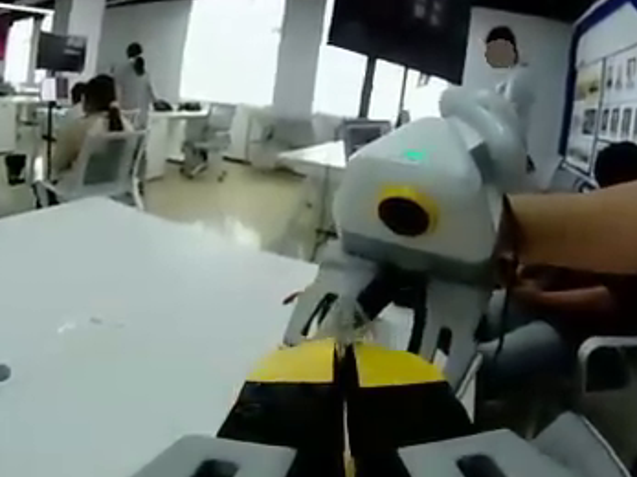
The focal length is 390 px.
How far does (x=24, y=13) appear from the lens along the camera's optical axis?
4.59 meters

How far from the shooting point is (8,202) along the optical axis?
2.96 metres

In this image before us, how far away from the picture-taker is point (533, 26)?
361.1 cm

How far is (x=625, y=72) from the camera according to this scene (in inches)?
81.95

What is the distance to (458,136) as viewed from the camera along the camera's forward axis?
16.2 cm

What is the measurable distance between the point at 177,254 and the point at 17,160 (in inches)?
155.19

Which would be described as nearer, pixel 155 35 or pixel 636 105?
pixel 636 105

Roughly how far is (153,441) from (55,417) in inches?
5.30

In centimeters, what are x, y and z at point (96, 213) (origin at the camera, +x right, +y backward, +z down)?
(-66.8, -103.6, -4.4)

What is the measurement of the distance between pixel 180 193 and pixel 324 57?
2.58 metres

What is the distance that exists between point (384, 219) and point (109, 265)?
0.79m

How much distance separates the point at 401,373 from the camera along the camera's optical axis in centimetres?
8.9

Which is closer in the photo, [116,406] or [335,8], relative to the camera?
[116,406]

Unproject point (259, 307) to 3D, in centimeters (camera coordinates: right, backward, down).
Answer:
(-11.3, -74.1, 13.5)

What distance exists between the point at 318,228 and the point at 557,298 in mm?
2673

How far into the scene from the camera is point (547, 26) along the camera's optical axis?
3.54 m

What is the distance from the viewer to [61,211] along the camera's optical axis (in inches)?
38.92

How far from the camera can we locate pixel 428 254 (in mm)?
172

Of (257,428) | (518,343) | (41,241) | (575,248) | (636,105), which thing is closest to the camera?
(257,428)

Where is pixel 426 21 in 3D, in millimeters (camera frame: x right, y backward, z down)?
(298, -914, -587)

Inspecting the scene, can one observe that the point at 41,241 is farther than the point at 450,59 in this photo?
No

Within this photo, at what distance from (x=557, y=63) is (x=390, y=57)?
413.2 centimetres

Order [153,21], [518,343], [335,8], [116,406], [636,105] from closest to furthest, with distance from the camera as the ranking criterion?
[116,406], [335,8], [518,343], [636,105], [153,21]
